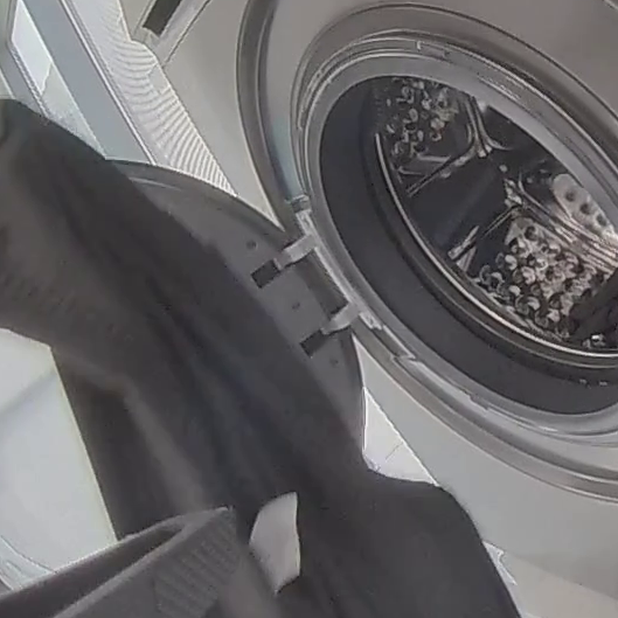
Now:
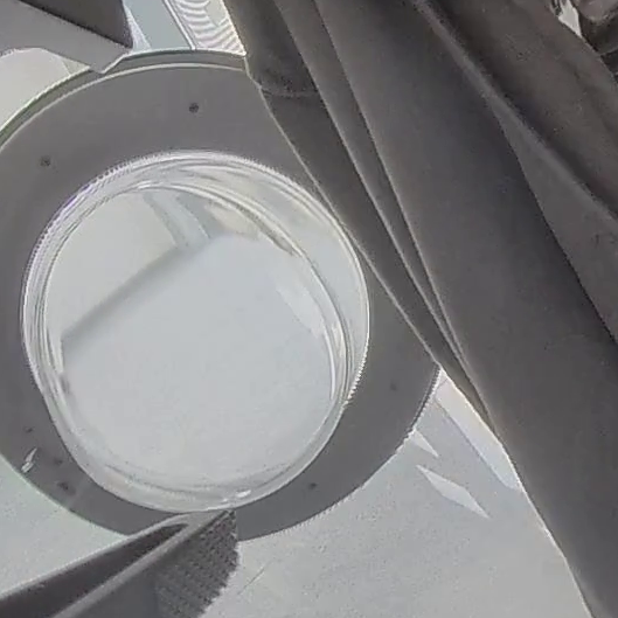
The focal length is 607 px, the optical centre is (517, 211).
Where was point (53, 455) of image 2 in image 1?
out of view
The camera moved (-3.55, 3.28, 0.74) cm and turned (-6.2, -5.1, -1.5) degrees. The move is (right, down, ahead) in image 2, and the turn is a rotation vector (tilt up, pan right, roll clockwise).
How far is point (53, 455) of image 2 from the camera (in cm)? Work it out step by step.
In image 1: out of view, so can't triangulate
Depth by eye ≈ 41.8 cm
